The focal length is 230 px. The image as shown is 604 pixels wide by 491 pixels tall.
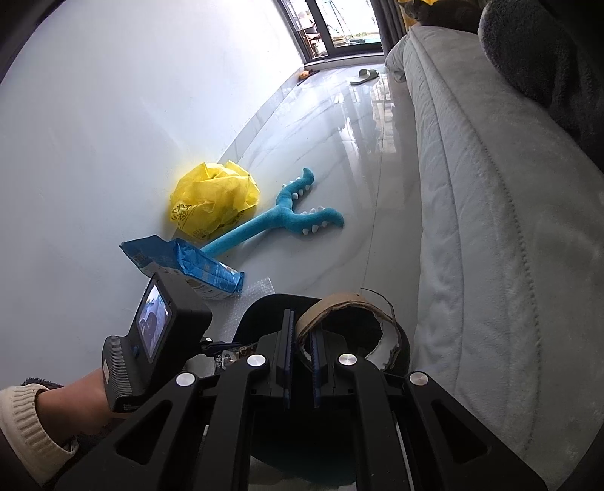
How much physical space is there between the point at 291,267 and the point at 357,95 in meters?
1.07

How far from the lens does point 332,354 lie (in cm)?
8.7

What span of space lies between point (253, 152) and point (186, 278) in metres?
0.81

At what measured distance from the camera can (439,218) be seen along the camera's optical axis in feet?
0.68

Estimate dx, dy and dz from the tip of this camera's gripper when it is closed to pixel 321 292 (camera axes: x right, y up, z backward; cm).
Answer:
(5.1, -6.0, -46.2)

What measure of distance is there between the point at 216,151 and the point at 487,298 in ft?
3.67

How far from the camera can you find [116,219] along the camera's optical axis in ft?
1.94

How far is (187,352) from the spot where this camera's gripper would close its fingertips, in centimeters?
8.8

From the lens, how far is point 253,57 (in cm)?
102.5

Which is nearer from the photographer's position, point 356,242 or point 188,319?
point 188,319

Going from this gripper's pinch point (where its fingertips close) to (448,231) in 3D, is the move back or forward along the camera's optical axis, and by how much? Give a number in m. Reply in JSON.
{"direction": "forward", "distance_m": 0.052}

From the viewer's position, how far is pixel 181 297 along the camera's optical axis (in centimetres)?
15.0

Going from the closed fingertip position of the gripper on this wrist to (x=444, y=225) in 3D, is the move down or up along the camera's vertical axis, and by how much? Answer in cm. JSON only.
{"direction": "up", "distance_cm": 6.5}

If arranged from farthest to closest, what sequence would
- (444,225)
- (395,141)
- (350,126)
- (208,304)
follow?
1. (350,126)
2. (395,141)
3. (208,304)
4. (444,225)

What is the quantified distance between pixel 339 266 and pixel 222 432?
580 mm

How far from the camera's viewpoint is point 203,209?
0.74m

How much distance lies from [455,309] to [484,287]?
3.7cm

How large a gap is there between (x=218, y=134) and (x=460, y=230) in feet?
3.59

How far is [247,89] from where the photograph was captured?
3.476 ft

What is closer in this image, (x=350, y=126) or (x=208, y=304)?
(x=208, y=304)

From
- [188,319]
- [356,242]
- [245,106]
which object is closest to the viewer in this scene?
[188,319]

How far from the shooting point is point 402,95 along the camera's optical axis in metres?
0.93

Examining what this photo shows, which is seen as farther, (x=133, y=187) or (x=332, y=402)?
(x=133, y=187)

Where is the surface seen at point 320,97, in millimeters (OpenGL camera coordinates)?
(116, 963, -1181)

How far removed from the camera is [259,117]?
3.872 feet

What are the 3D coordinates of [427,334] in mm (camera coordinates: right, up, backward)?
(117, -74, -184)

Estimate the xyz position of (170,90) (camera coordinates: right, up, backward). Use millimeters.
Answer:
(-537, 673, -655)
